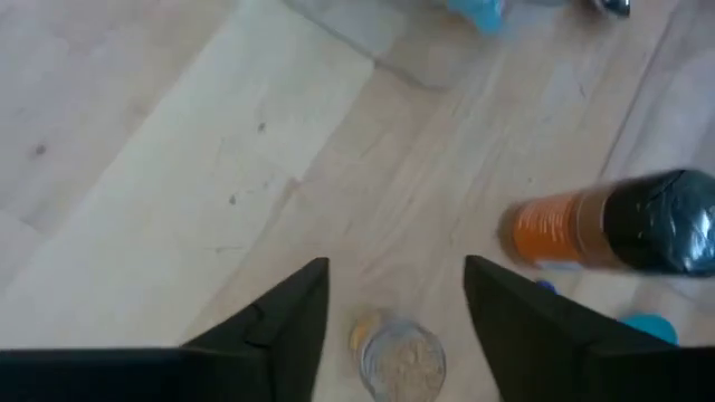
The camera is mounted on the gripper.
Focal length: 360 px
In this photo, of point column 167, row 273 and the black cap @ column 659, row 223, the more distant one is point column 167, row 273.
